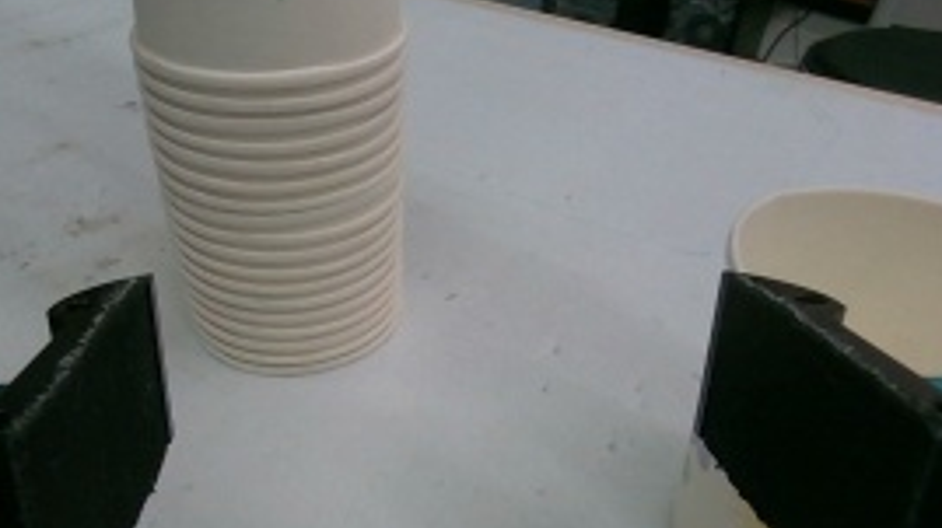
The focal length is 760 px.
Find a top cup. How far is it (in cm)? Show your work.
Location: (253, 5)
Edges: (134, 8), (397, 8)
Apparent span = 397 − 134 = 263 px
Actual span ≈ 6.3 cm
Distance from the camera = focal length × actual span / apparent span = 760 × 6.3 / 263 = 18.2 cm
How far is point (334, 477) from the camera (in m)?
0.21
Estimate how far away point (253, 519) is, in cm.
19.6
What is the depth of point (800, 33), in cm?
220.3
